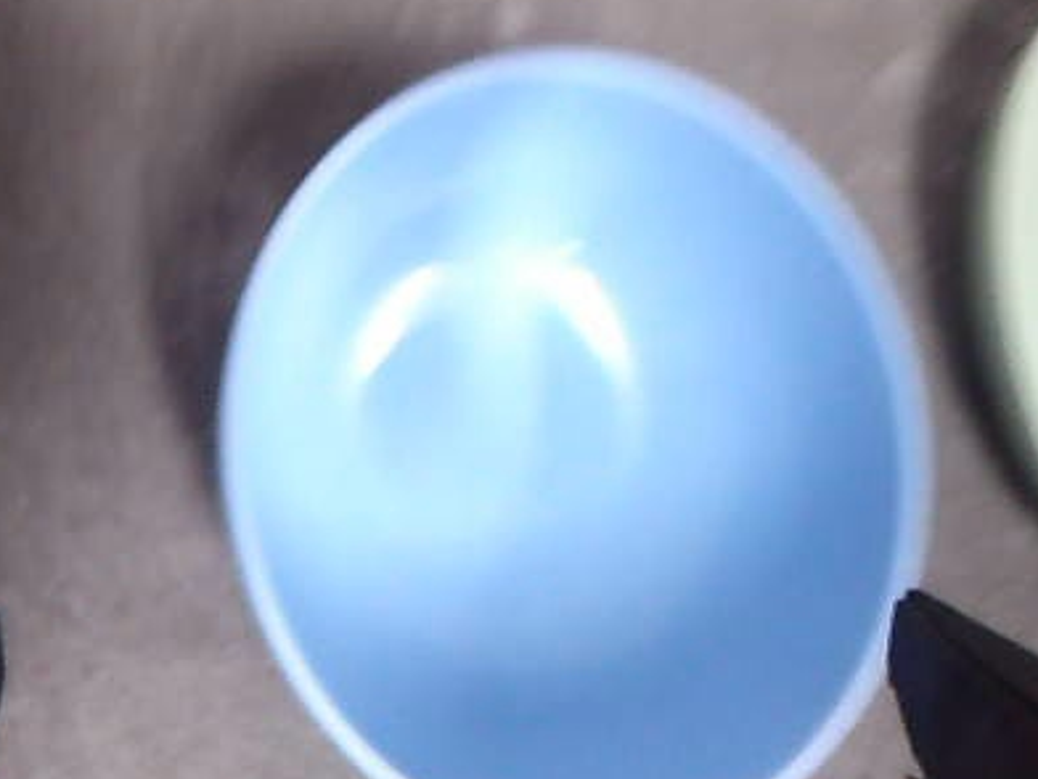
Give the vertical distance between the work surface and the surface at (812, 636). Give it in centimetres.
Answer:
about 4.2 cm
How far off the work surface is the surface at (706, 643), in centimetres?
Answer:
about 2.7 cm
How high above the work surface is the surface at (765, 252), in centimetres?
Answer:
about 3.7 cm
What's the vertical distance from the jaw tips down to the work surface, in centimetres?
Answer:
about 11.7 cm
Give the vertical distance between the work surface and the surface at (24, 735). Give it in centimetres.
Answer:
about 0.0 cm
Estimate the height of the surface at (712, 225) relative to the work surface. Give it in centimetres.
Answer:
about 3.2 cm
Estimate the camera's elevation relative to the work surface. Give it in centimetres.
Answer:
about 23.2 cm
